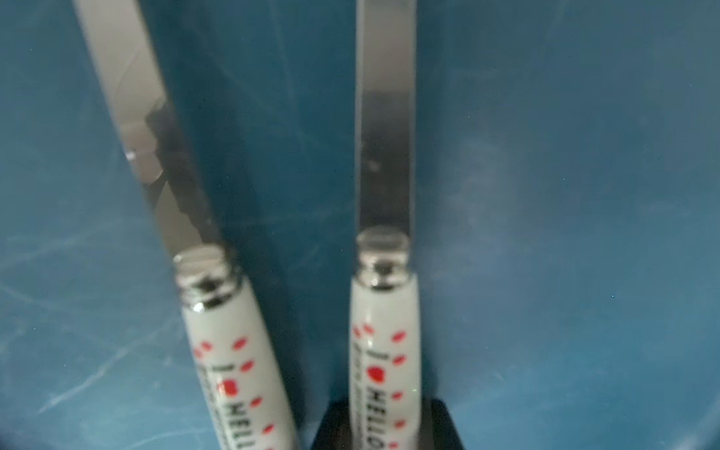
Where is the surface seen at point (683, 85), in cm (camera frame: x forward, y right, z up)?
(5.7, 4.5, 1.8)

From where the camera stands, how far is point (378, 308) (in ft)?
0.23

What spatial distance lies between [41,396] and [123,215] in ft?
0.15

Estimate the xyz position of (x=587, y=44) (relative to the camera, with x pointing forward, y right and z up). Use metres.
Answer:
(0.053, 0.029, 0.022)

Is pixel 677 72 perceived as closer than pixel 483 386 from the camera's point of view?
Yes

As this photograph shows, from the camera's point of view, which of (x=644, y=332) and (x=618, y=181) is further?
(x=644, y=332)

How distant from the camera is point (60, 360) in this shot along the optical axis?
0.08 metres

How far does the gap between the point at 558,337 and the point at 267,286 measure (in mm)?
58

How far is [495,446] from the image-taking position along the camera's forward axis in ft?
0.37

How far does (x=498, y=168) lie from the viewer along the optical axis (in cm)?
6.3

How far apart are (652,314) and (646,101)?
0.05m

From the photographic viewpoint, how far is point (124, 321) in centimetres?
7.6

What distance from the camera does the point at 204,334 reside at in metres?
0.07

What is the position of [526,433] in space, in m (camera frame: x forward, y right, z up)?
(0.109, 0.041, -0.047)

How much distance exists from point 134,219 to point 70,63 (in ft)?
0.07

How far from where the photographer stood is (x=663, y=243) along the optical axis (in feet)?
0.24

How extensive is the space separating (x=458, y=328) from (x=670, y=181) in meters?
0.04

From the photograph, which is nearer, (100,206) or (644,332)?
(100,206)

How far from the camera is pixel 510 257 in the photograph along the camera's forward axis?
74 millimetres

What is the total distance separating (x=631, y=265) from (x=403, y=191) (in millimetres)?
46

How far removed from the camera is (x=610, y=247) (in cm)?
7.4
